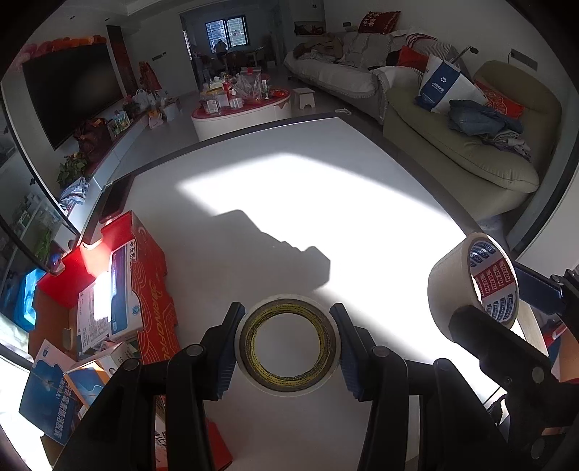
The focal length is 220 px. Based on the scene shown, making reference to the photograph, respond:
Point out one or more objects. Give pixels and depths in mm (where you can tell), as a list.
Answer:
- white table [290,203]: 319 mm
- sofa [470,152]
- open red cardboard box [152,290]: 196 mm
- yellow-black core [253,357]

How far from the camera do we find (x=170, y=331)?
190mm

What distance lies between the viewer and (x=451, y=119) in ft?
1.962

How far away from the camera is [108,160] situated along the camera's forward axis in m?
1.689

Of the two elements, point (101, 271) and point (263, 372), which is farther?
point (101, 271)

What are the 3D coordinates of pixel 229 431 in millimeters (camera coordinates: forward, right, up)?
(143, -51, -163)

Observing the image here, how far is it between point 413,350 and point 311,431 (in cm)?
12.3

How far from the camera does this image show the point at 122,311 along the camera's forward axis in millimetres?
182

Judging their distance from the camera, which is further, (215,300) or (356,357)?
(215,300)

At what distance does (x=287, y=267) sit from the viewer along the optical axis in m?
0.252

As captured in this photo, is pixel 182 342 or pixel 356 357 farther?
pixel 182 342

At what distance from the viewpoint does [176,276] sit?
25.2 centimetres

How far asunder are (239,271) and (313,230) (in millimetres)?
107

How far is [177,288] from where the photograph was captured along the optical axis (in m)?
0.242

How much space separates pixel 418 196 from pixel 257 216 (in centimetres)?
25.1

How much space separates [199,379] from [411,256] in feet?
0.847

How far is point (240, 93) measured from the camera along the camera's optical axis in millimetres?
1157

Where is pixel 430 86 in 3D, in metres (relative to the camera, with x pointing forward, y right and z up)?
(0.636, 0.654, 0.737)
